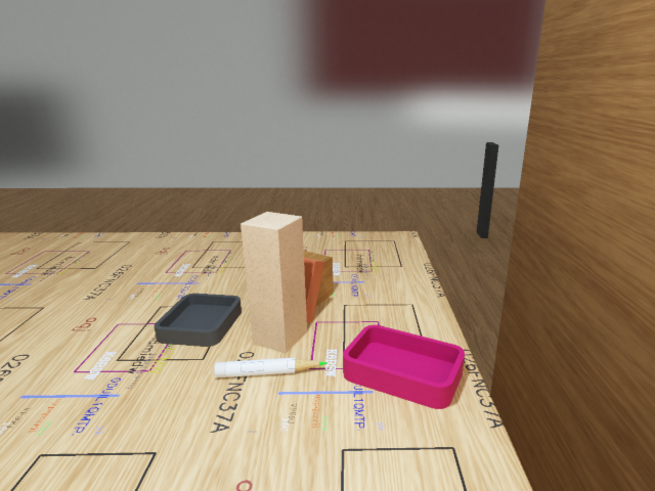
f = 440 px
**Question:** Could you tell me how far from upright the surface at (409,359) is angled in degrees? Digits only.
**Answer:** 90

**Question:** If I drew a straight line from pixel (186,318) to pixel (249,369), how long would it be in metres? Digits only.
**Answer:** 0.18

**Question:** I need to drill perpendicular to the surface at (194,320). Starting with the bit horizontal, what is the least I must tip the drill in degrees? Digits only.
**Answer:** 90

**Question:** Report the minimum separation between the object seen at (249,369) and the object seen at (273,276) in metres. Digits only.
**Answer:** 0.03

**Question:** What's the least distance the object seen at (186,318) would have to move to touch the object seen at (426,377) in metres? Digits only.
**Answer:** 0.19

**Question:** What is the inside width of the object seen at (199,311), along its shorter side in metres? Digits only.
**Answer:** 0.08

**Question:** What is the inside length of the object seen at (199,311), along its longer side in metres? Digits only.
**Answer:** 0.10

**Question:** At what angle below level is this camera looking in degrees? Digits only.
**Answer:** 21

